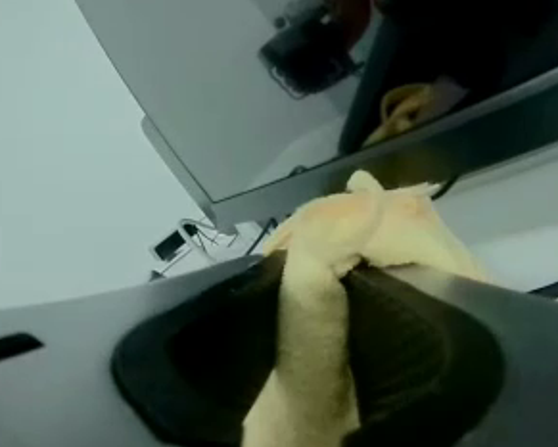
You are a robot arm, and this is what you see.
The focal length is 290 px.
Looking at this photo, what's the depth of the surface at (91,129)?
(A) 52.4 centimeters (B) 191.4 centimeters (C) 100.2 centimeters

(C)

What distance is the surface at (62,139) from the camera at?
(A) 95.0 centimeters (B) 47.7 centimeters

(A)

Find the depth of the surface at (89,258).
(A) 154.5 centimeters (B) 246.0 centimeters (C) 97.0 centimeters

(C)

